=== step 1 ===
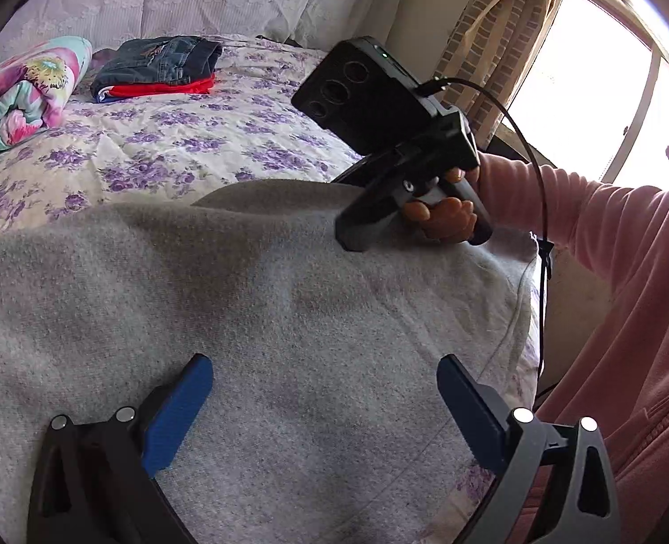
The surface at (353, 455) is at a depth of 10 cm.
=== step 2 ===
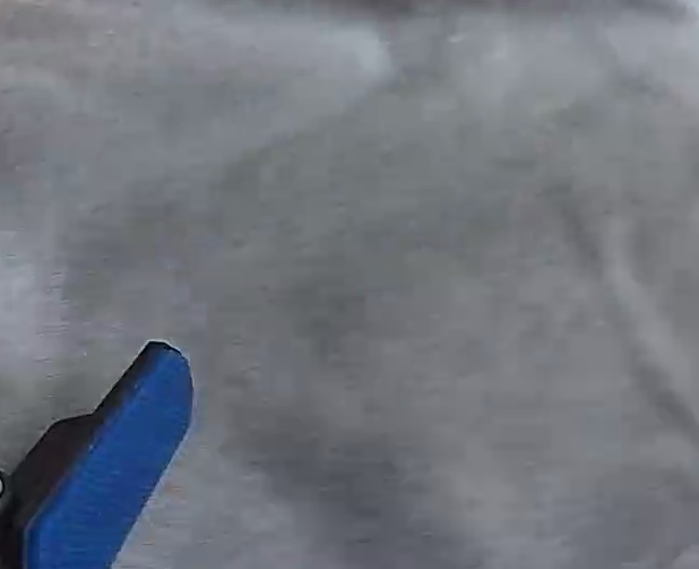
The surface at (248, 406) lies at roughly 14 cm from the camera.
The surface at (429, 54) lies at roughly 19 cm from the camera.
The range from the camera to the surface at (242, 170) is 16 cm.
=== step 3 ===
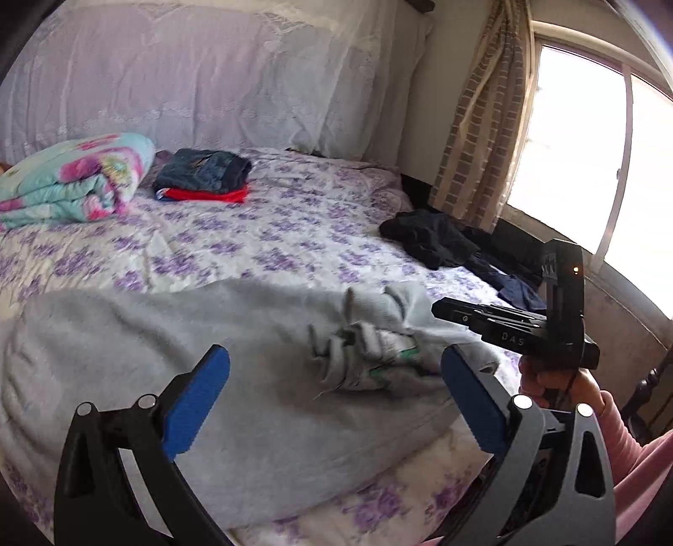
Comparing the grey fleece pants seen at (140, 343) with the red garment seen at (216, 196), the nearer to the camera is the grey fleece pants.
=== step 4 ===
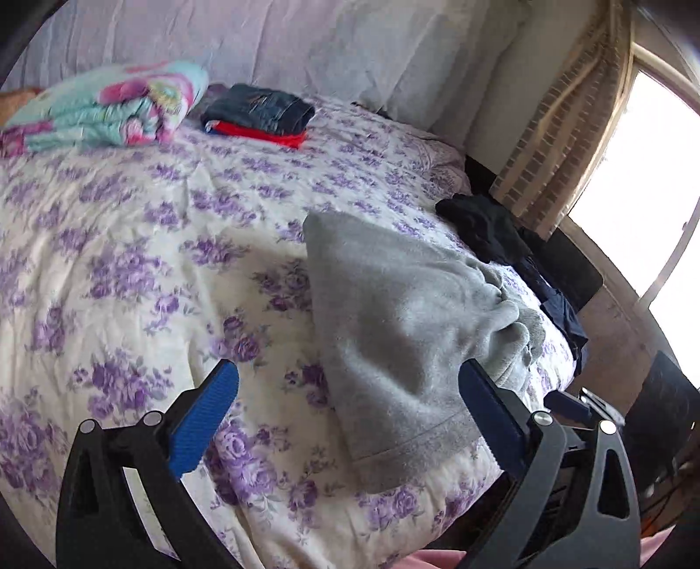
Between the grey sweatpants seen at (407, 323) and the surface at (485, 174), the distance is 105 cm.
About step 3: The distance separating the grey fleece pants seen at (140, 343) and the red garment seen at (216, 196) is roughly 49 cm.
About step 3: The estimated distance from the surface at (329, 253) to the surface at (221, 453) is 39 cm.
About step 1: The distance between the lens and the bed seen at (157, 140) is 24 cm.
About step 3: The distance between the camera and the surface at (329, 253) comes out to 48 cm.
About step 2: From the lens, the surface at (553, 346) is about 16 cm away.
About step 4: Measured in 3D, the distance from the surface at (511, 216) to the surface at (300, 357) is 92 cm.
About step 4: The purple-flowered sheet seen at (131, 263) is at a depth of 17 cm.
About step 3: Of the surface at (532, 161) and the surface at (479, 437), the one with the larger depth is the surface at (532, 161).
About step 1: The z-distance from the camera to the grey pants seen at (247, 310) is 13 cm.
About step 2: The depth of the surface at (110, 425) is 9 cm.
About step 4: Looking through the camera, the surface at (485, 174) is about 94 cm away.
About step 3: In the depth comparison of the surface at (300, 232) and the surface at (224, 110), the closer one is the surface at (300, 232).
